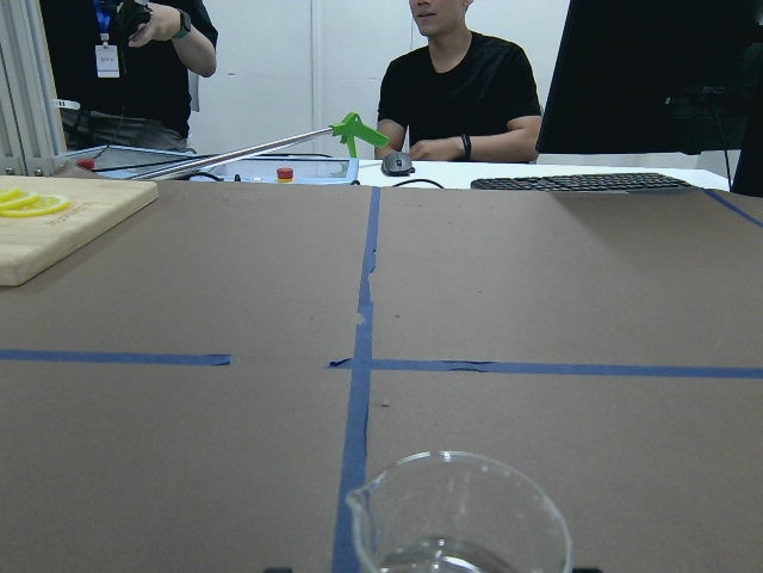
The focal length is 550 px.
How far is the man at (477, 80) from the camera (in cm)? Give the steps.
True size ≈ 45.0 cm
Edges: (384, 77), (535, 83)
Apparent size = √((535 - 384)² + (83 - 77)²) = 151 px
Depth = focal length × true size / apparent size = 550 × 45.0 / 151 = 163.9 cm
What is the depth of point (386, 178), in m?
1.168
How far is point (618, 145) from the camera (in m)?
0.741
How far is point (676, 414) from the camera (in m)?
0.272
